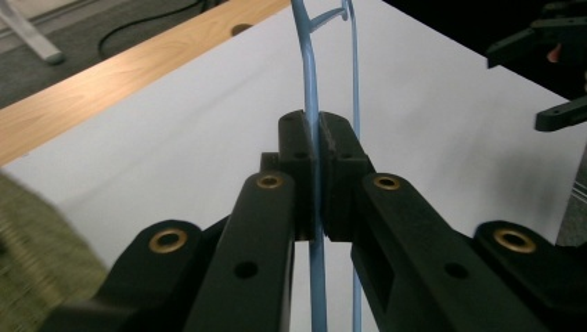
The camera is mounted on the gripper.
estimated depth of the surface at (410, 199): 73 millimeters
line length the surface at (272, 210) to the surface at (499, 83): 553 millimeters
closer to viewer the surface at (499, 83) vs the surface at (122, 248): The surface at (122, 248)
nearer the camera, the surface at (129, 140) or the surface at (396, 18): The surface at (129, 140)
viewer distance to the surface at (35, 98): 370 millimeters
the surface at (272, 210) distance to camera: 69 millimeters
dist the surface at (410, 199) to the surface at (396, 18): 569 millimeters
